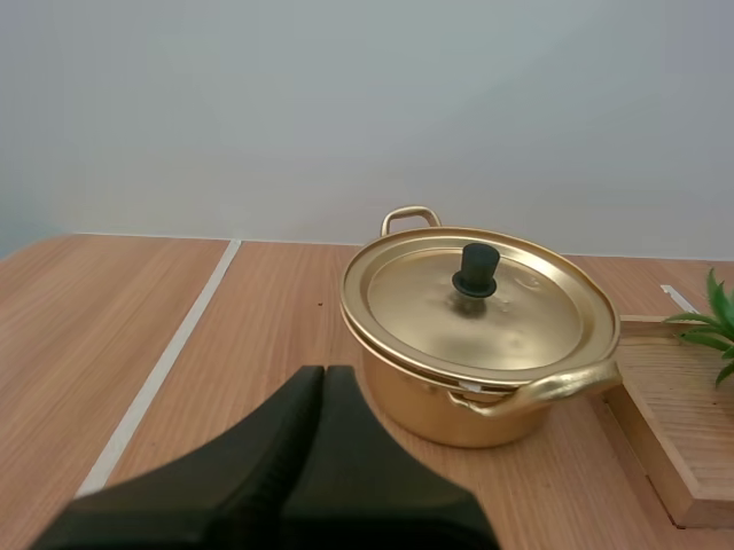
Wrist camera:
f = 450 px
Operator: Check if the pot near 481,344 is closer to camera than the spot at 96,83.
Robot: yep
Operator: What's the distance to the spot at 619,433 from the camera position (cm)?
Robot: 28.6
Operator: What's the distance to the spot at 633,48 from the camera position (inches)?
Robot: 15.4
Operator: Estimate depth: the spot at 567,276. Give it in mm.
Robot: 308
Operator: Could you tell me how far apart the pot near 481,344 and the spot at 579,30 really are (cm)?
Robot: 31.2
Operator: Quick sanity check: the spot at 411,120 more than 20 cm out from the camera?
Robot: yep
